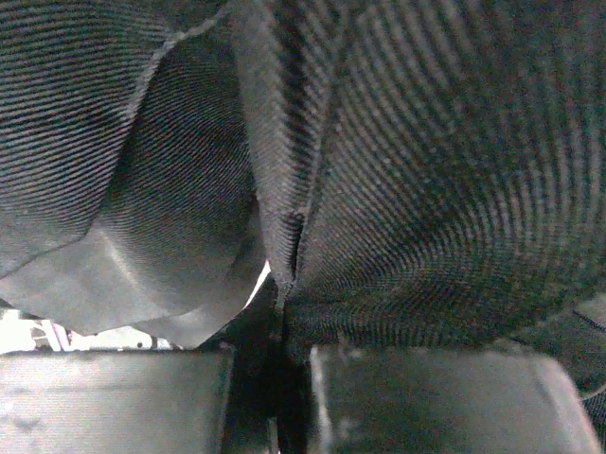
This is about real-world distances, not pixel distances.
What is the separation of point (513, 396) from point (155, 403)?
28mm

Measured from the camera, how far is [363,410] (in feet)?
0.102

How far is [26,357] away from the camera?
3.3cm

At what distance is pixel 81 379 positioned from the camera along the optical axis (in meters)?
0.032

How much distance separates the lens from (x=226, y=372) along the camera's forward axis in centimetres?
4.0

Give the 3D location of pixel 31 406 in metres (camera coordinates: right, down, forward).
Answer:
(-0.021, 0.014, 0.031)

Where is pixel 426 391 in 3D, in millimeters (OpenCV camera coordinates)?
(10, 13, 32)

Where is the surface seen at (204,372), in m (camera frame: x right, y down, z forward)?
(-0.008, 0.012, 0.033)

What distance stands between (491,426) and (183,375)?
0.024m

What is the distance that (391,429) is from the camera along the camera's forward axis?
30mm

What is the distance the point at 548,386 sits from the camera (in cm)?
3.3

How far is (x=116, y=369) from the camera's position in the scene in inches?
1.28

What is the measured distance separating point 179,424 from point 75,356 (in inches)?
0.43

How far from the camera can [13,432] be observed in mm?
29

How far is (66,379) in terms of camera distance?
3.2 centimetres

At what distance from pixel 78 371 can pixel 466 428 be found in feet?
0.101

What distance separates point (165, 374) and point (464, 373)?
2.4 cm
